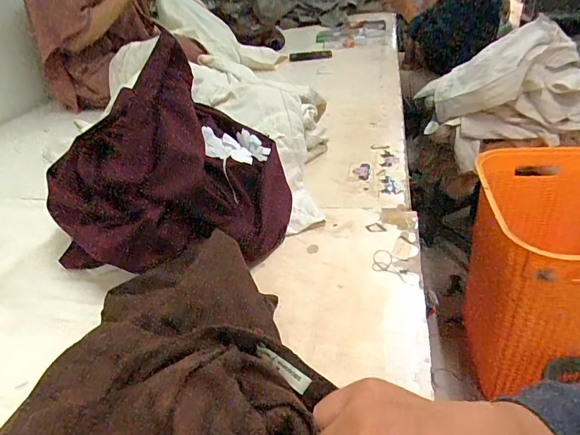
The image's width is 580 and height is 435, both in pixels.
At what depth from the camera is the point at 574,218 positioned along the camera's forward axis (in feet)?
3.752

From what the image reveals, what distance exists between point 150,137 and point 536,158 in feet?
3.324

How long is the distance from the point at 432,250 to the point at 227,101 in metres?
1.214

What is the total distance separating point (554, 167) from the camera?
1.083 meters

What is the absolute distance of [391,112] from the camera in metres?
0.993

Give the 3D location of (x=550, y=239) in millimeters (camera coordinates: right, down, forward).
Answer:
(777, 66, 1178)

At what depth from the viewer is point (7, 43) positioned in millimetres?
1136

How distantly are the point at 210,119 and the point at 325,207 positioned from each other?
236mm

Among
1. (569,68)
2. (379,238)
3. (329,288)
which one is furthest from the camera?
(569,68)

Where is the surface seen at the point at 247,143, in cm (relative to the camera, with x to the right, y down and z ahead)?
(-7.0, -12.2, 65.0)

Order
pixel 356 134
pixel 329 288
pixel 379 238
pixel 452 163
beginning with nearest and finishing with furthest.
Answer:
1. pixel 329 288
2. pixel 379 238
3. pixel 356 134
4. pixel 452 163

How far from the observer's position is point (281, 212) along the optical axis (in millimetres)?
626

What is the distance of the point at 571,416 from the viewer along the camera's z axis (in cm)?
96.9

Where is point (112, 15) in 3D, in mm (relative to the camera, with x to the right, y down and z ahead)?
(-523, -598, 1167)

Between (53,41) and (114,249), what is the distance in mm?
897

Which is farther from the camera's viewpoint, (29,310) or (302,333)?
(29,310)

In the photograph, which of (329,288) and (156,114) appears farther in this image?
(156,114)

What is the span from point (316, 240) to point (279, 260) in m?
0.066

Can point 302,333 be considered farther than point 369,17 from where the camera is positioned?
No

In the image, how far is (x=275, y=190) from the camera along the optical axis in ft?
2.102

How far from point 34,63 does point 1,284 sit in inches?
34.09

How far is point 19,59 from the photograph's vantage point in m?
1.169

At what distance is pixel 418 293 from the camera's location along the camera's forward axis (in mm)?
494
